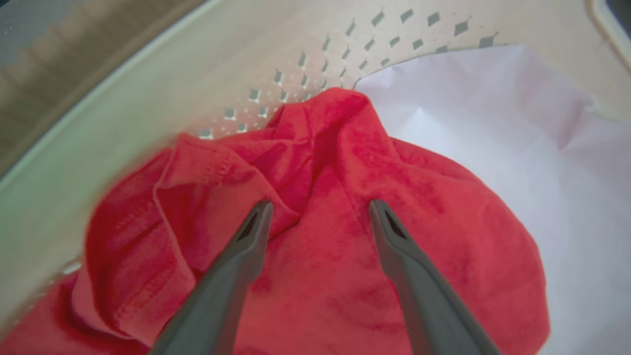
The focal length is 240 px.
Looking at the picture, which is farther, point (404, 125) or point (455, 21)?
point (404, 125)

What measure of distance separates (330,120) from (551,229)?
0.12 m

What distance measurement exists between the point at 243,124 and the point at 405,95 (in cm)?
8.5

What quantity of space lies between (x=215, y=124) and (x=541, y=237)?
169 mm

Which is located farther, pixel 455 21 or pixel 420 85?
pixel 420 85

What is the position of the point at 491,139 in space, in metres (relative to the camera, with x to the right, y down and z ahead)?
(0.092, -0.025, 0.125)

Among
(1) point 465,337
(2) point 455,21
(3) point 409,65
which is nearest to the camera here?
(1) point 465,337

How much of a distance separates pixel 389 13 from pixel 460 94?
55 mm

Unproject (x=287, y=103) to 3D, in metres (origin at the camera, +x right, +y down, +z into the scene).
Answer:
(-0.014, -0.041, 0.116)

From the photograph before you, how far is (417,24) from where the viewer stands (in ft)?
0.34

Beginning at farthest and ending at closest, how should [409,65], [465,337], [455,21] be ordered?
[409,65], [455,21], [465,337]

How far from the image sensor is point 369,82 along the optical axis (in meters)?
0.13

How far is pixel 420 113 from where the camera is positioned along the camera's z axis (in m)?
0.13

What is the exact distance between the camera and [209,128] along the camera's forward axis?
103 mm

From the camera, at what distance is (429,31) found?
0.10 metres

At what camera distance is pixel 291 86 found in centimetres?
11.0

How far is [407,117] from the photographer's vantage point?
0.13 m

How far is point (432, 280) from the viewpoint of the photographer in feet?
0.22

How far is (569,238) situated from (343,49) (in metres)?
0.14

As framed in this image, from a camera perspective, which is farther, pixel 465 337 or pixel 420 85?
pixel 420 85

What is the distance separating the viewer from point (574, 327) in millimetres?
112

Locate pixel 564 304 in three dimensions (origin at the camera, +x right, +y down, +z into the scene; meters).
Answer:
(0.125, 0.059, 0.114)
